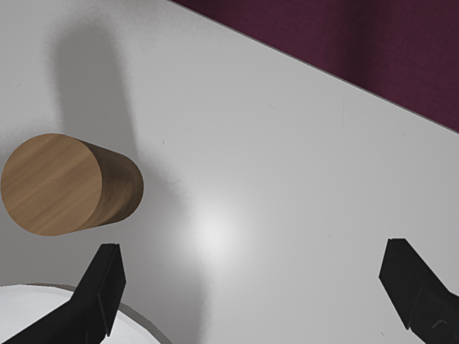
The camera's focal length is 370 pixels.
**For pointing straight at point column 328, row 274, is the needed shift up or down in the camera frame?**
down

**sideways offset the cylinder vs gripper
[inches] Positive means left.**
+3.2

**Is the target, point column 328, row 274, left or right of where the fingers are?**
right

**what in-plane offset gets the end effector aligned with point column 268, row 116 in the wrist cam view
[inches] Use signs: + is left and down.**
-0.8, -0.1

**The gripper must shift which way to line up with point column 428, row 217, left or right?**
right

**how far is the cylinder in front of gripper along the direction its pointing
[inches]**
2.1

